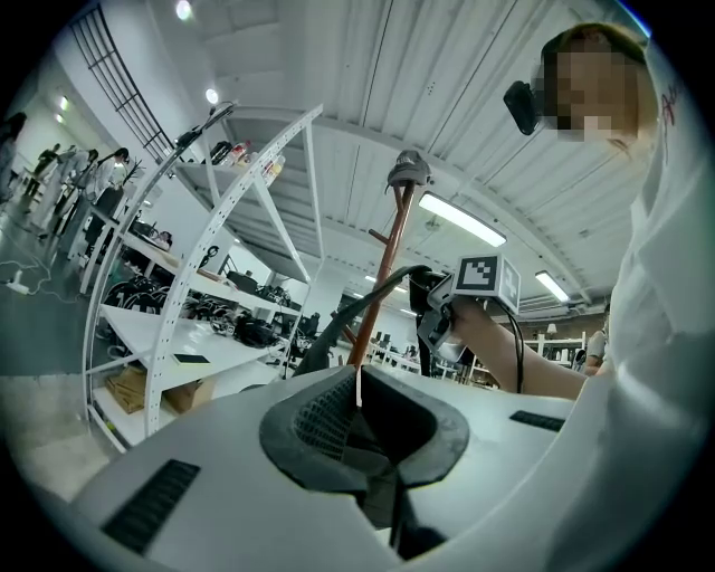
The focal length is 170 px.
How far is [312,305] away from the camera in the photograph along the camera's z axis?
5.353m

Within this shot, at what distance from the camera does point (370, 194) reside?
7.625ft

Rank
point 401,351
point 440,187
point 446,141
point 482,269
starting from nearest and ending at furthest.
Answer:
point 482,269, point 446,141, point 440,187, point 401,351

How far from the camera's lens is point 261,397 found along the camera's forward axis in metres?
0.062

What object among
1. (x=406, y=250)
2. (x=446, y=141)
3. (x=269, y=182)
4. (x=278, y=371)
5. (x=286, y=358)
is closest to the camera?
(x=269, y=182)

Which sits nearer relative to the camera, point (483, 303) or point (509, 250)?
point (483, 303)

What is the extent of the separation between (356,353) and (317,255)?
2136mm

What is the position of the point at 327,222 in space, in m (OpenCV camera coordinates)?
(-0.578, -1.288, 3.322)

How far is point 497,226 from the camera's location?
188.1 centimetres

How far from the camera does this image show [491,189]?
1.481 metres

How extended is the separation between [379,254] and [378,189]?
6.202ft

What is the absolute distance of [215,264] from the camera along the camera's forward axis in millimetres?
3182

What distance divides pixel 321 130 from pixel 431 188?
1444mm

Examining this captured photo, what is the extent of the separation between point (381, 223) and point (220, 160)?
2.644 meters

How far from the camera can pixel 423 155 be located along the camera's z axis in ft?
4.566

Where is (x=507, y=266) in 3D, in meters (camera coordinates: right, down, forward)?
(0.197, -0.025, 0.175)

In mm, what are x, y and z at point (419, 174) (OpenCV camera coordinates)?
(191, -334, 438)

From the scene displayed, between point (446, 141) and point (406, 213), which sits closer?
point (406, 213)

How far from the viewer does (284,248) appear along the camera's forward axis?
1181 mm

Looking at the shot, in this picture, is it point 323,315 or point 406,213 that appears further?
point 323,315

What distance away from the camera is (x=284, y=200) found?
131.5cm

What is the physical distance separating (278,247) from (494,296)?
1336 millimetres

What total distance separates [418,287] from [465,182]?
5.951 ft
